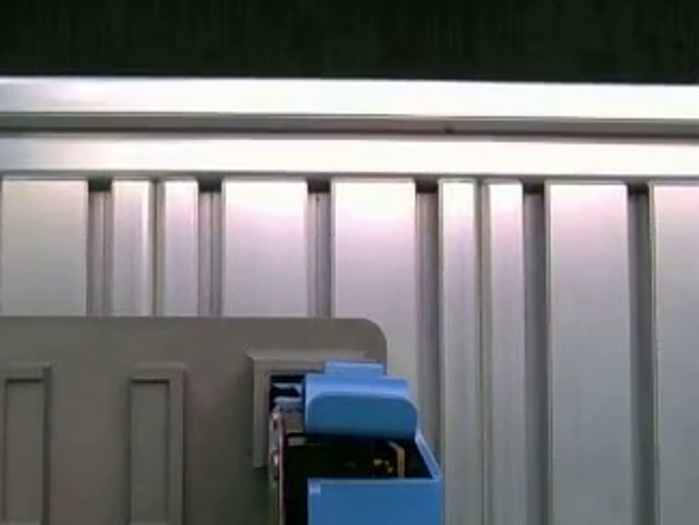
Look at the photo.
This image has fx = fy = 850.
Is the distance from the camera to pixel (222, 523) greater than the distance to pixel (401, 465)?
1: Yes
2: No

1

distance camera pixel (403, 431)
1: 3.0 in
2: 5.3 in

2

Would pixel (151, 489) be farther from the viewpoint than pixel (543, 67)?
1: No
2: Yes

1

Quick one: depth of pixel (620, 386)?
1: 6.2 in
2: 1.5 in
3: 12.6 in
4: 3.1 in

3

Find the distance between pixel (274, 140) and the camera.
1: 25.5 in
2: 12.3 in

2

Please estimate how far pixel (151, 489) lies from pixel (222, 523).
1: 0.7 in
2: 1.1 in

2

